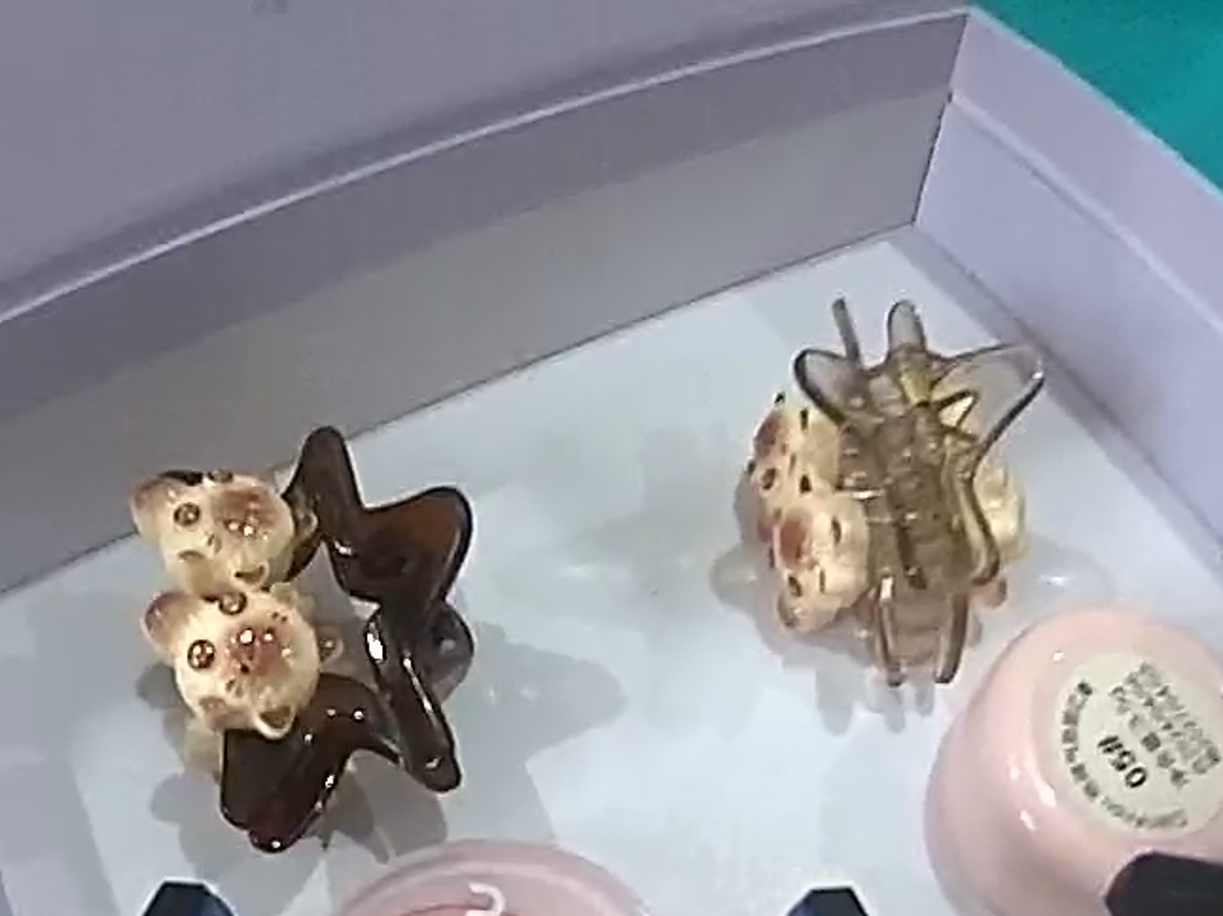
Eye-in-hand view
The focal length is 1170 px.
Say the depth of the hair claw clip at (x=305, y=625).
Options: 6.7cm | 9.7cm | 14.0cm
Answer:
14.0cm
